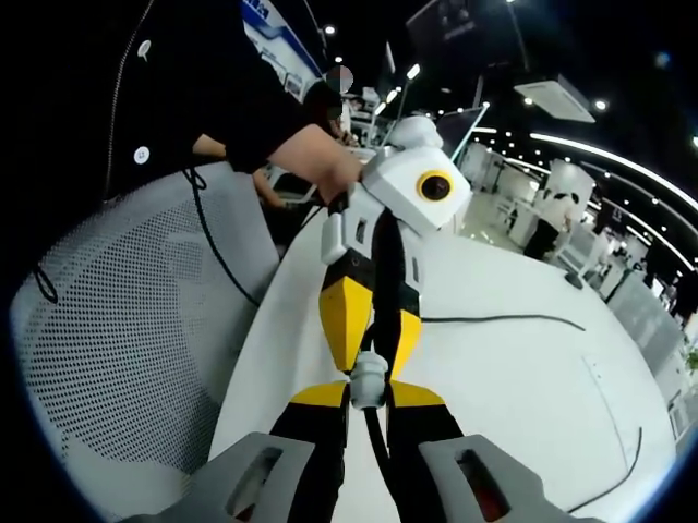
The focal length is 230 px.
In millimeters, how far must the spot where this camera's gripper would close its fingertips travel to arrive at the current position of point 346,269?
63

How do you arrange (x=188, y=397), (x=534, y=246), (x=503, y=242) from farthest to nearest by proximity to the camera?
(x=503, y=242) > (x=534, y=246) > (x=188, y=397)

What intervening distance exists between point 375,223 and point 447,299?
239mm

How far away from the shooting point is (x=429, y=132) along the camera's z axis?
0.519 ft

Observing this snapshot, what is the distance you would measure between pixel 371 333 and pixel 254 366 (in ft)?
0.412

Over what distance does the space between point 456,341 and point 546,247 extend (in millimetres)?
3477

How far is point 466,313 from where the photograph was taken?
330mm

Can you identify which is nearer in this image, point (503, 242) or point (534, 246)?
point (534, 246)

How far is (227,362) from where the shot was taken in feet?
0.671

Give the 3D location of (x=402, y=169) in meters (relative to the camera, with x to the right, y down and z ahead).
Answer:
(0.033, -0.073, 0.154)

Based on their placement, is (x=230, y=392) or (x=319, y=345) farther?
(x=319, y=345)

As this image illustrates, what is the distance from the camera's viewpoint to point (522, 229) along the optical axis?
122.19 inches

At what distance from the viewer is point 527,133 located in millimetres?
3377

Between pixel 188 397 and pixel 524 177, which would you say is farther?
pixel 524 177

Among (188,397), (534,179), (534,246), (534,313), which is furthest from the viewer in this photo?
(534,179)

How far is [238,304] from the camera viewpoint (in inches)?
9.77

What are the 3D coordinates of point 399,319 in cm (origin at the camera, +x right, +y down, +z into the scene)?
(2.6, 3.1, 14.0)

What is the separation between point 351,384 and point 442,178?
0.491ft

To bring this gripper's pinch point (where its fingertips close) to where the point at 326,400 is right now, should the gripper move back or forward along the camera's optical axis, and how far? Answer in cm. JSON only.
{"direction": "back", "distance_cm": 4.4}

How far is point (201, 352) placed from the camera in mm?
176

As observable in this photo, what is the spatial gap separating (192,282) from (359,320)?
0.590ft

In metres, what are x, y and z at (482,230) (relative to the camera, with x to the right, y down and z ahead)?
(2.079, -0.662, 3.417)

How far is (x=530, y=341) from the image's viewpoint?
0.295m

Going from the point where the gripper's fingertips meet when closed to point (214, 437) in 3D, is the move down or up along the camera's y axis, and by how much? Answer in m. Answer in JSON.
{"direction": "down", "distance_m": 0.072}

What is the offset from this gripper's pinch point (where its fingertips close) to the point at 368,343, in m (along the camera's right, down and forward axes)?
(0.003, -0.014, 0.018)

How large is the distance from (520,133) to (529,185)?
124.2cm

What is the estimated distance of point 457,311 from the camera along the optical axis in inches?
13.00
